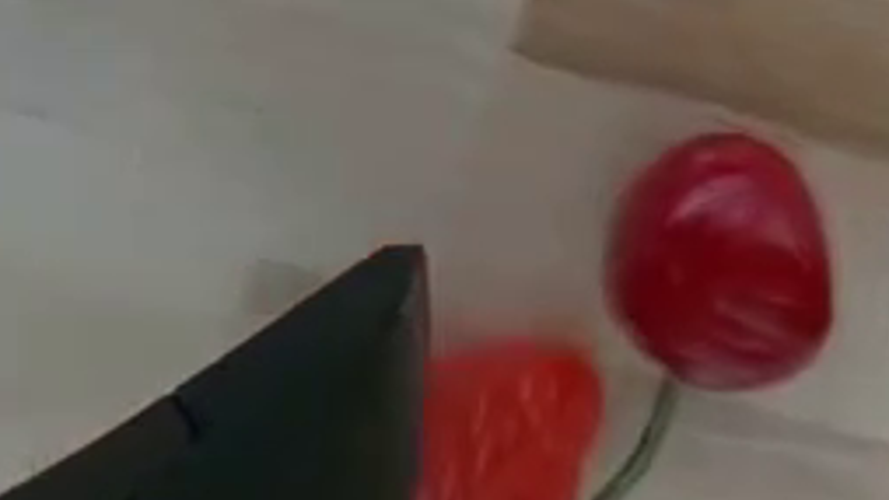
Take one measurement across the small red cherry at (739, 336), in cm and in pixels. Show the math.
Physical span ≈ 2.0 cm
Opposite edges: (618, 325), (823, 345)
Span in the image = √((823 - 618)² + (345 - 325)²) = 206 px
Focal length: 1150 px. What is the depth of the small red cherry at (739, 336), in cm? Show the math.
Distance = focal length · physical span / span in the image = 1150 · 2.0 / 206 = 11.2 cm
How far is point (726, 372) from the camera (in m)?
0.111
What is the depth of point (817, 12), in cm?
11.5
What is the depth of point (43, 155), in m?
0.123
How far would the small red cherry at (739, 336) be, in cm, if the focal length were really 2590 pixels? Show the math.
Distance = focal length · physical span / span in the image = 2590 · 2.0 / 206 = 25.1 cm
